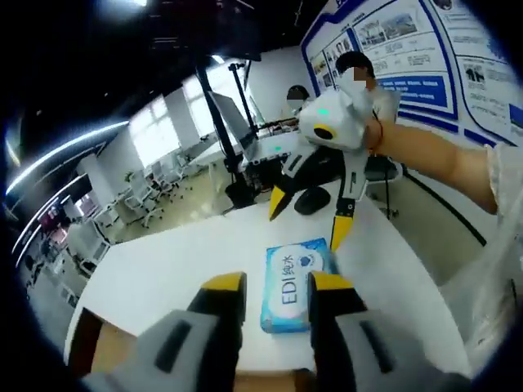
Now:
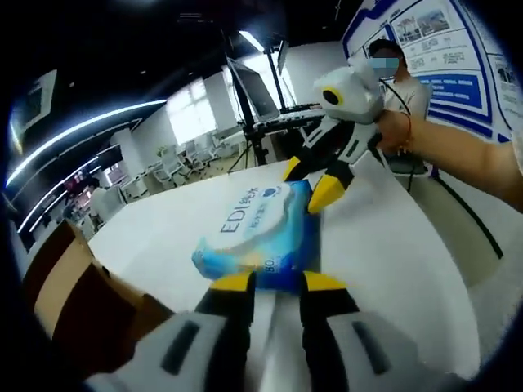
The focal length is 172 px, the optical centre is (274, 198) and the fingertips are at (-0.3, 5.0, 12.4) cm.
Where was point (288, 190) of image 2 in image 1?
[320, 257]
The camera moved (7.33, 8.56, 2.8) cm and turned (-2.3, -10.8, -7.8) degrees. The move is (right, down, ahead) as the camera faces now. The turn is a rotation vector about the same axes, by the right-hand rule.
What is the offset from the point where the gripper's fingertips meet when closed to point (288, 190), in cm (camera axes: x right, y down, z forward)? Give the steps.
Match in image 1: (320, 257)
Lens distortion: small
Without the rotation = (320, 257) rotated by (2.3, 10.8, 7.8) degrees = (347, 261)
Shift in y = 261 - 190 = 71 px
Pixels from centre = 261 - 198 = 63 px
Depth = (focal length * move down - pixels from centre * move ahead) / shift = (172 * 8.56 - 63 * 2.8) / 71 = (1472.32 - 176.4) / 71 = 1295.92 / 71 = 18.3 cm
Right of the camera = (x - centre x) * depth / focal length = (288 - 274) * 18.3 / 172 = 1.5 cm
Down from the camera = (y - centre y) * depth / focal length = (190 - 198) * 18.3 / 172 = -0.9 cm
Offset = (right, down, depth) - fingertips = (1.5, -0.9, 18.3) - (-0.3, 5.0, 12.4) = (1.8, -5.9, 5.9) cm
Between the fingers? no
